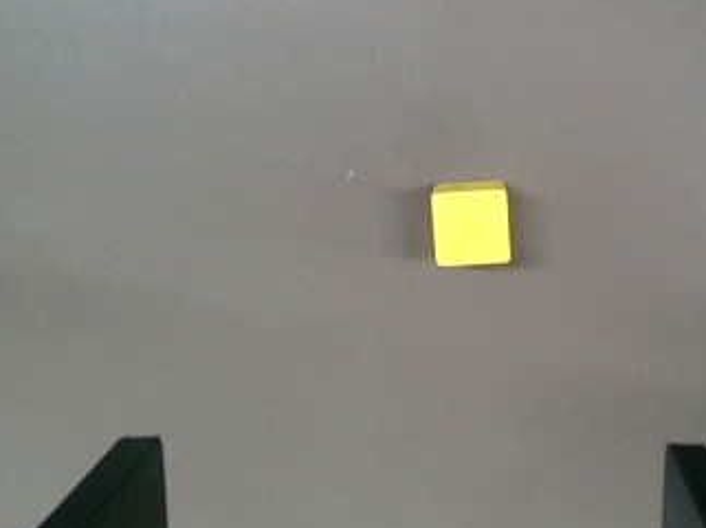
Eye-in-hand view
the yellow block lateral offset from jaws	Right 0.9 cm.
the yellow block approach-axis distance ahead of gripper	39.6 cm.
